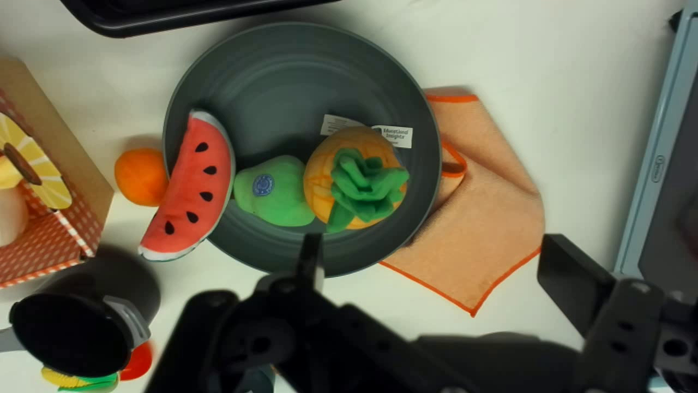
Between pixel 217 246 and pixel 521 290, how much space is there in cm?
35.5

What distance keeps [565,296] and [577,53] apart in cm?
29.4

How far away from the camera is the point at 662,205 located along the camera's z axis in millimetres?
373

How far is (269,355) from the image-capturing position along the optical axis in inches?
4.57

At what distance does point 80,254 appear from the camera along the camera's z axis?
33.0cm

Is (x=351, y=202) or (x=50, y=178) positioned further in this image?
(x=50, y=178)

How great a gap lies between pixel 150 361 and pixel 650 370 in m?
0.575

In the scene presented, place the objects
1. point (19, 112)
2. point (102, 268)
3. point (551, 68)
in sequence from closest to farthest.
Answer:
1. point (19, 112)
2. point (551, 68)
3. point (102, 268)

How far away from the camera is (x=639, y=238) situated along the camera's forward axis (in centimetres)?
40.5

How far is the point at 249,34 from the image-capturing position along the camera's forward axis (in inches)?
12.11

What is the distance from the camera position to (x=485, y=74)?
35.7cm

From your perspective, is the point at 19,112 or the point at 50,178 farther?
the point at 19,112

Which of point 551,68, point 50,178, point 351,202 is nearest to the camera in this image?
point 351,202

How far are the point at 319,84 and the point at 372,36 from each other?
0.199 feet

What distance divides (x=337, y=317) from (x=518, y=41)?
334mm

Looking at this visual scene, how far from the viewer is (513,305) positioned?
49.5 cm

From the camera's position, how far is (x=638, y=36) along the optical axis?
34.6cm

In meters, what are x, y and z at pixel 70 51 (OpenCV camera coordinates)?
(-0.240, -0.125, 0.343)

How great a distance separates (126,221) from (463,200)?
1.143 ft

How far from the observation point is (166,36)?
338mm

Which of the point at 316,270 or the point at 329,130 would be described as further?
the point at 329,130

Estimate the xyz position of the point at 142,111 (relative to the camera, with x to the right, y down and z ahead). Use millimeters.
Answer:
(-192, -79, 369)

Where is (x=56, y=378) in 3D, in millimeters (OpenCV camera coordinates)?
(-336, 208, 459)
